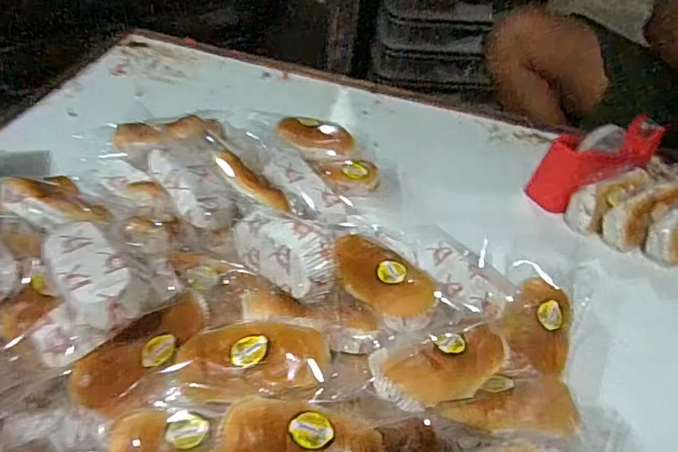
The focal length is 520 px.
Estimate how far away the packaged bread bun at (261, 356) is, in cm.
47.8
